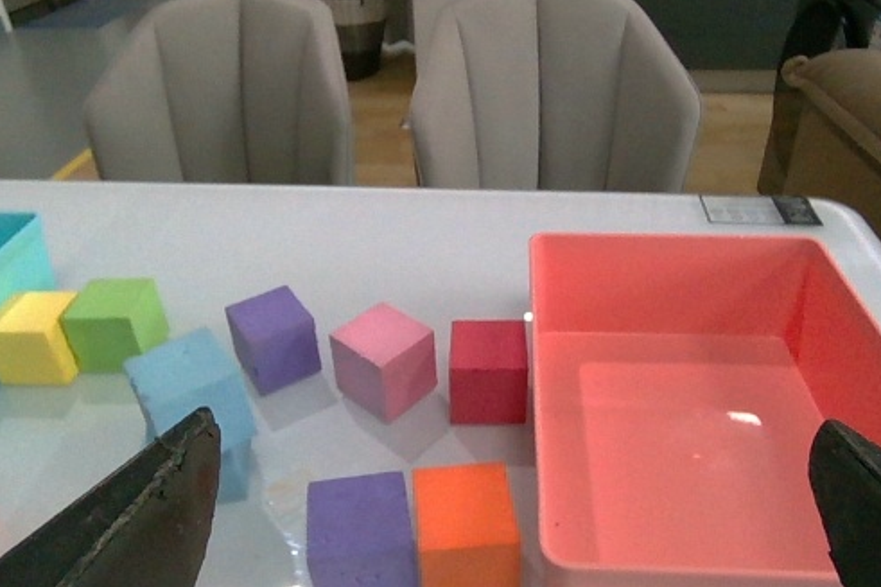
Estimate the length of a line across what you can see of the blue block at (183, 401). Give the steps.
Physical size ≈ 6.7 cm
Edge pixels: (145, 417), (242, 378)
Apparent size = √((242 - 145)² + (417 - 378)²) = 105 px
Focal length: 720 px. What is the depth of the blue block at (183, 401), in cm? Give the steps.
Distance = focal length · physical size / apparent size = 720 · 6.7 / 105 = 45.9 cm
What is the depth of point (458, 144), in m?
1.079
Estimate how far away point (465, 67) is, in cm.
108.9
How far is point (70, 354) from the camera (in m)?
0.612
